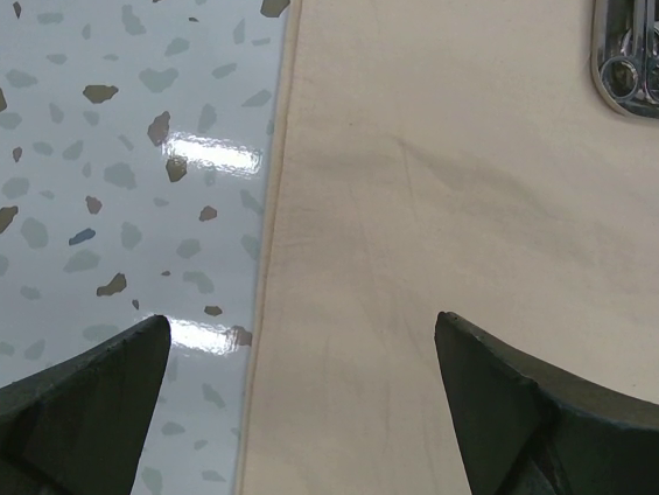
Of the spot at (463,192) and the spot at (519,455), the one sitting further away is the spot at (463,192).
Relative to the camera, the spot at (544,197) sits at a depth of 283 mm.
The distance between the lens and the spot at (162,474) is 274 mm.
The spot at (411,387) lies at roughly 281 mm from the camera.
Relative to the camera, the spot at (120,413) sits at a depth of 110 mm.
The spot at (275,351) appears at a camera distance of 274 mm.
